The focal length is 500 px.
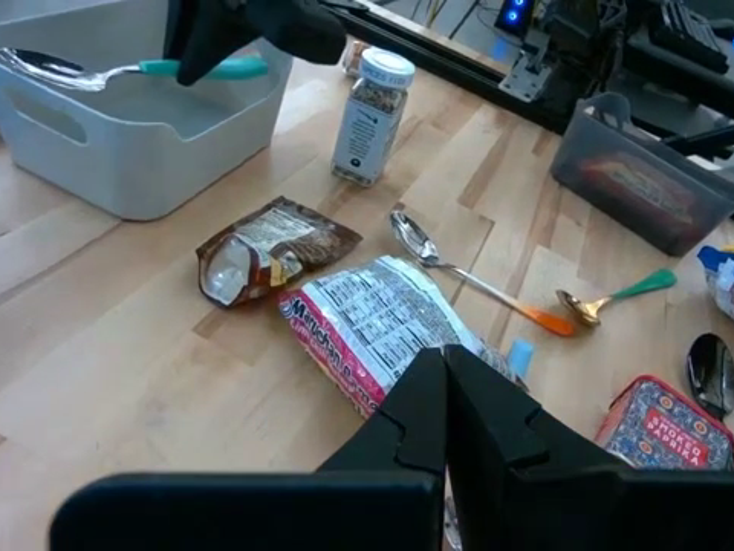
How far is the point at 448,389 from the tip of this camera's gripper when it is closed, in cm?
2.5

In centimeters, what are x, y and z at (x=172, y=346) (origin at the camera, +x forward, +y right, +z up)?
(28.8, -11.1, -4.1)

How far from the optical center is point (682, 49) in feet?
3.142

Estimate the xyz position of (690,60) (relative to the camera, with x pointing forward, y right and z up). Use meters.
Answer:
(0.959, 0.652, 0.434)

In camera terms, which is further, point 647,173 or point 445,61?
point 445,61

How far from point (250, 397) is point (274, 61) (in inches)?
11.02

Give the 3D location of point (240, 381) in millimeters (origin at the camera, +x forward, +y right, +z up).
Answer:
(283, -71, -60)

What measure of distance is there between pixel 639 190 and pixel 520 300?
0.740ft

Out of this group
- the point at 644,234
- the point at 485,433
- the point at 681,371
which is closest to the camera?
the point at 485,433

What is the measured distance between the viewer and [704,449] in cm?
27.3

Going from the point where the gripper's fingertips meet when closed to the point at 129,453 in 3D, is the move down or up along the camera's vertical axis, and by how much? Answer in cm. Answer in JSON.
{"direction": "down", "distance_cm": 6.5}

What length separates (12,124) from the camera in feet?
1.033

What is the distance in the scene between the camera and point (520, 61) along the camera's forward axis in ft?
2.293

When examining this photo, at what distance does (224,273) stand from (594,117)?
1.413 ft

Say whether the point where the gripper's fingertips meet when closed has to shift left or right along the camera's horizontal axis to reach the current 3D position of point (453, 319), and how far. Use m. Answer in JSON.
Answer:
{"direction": "right", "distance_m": 0.033}

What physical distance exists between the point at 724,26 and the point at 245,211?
1504 millimetres

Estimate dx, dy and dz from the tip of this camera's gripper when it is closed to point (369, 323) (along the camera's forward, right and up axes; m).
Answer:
(0.164, -0.015, -0.006)

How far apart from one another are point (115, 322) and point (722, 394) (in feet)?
1.388

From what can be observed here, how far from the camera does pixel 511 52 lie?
0.761 metres

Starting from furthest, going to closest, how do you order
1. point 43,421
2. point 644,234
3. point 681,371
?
point 644,234, point 681,371, point 43,421

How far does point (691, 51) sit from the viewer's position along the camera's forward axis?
94.9 centimetres

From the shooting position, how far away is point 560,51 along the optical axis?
0.630 metres

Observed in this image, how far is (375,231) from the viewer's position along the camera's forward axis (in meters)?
0.411

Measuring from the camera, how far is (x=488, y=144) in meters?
0.585

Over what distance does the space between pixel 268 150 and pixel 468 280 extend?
0.703ft

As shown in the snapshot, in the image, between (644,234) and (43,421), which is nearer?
(43,421)

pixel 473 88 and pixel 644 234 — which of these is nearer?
pixel 644 234
